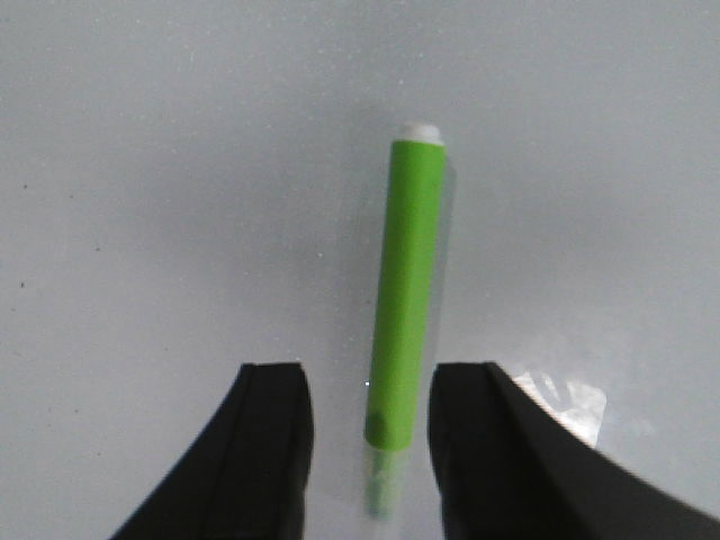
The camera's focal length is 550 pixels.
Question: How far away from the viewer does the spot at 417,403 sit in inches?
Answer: Roughly 7.0 inches

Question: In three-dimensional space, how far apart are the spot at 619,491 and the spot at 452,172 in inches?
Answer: Roughly 4.6 inches

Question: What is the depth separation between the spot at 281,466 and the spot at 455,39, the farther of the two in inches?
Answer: Roughly 3.5 inches

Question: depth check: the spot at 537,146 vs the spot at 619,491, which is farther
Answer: The spot at 537,146

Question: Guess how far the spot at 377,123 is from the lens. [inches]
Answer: Roughly 6.8 inches

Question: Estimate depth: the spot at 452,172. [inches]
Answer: Roughly 6.8 inches

